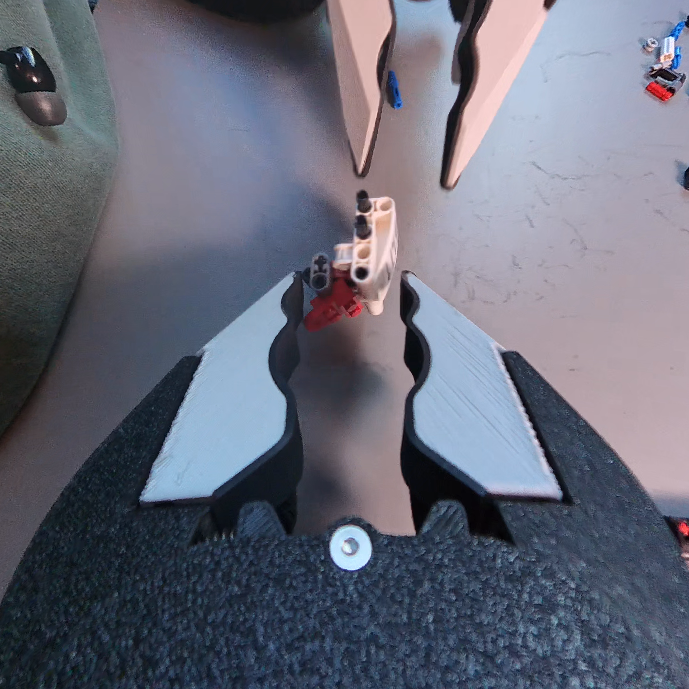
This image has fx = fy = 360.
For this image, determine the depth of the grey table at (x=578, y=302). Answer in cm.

18 centimetres

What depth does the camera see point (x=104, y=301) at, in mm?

164 millimetres

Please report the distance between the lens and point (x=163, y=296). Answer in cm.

17 centimetres

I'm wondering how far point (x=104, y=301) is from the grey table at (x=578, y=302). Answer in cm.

23 centimetres

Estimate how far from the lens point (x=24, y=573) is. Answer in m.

0.06 metres

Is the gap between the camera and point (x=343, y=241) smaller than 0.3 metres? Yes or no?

yes

